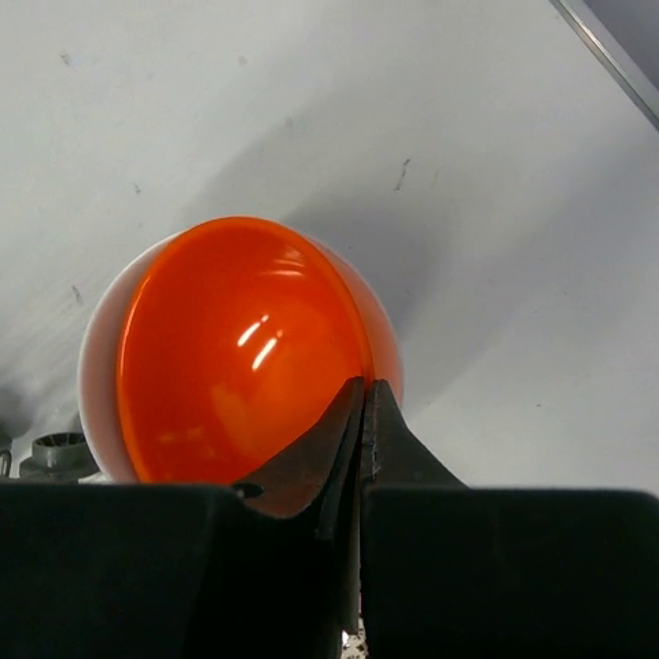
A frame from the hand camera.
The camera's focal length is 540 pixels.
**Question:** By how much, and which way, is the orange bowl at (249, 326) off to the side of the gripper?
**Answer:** Left by 1.9 inches

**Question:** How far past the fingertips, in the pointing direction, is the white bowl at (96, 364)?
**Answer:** 1.3 inches

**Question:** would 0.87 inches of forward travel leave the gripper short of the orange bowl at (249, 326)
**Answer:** Yes

